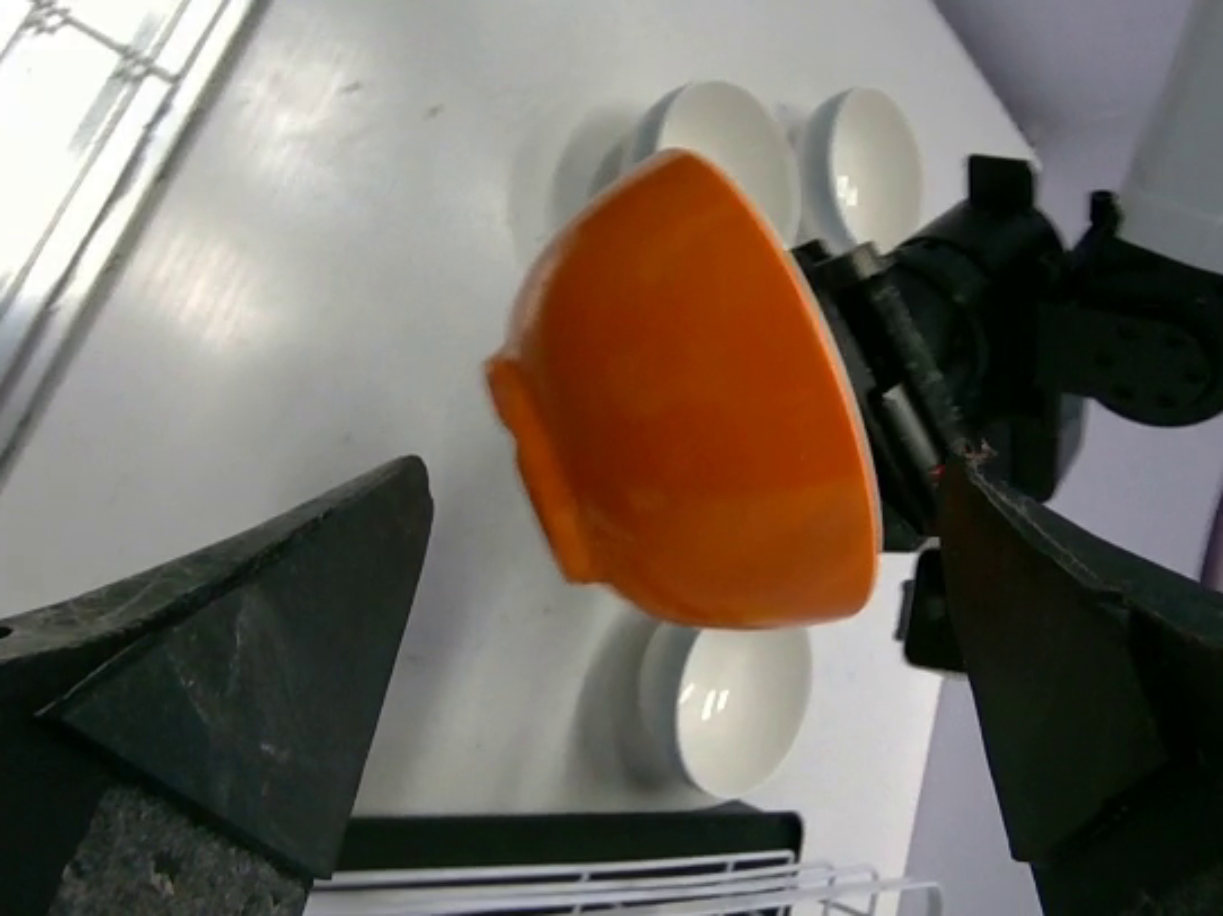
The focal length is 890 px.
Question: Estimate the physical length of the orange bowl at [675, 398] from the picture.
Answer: 3.8 inches.

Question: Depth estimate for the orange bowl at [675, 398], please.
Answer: 6.4 inches.

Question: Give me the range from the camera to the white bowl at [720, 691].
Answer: 20.9 inches.

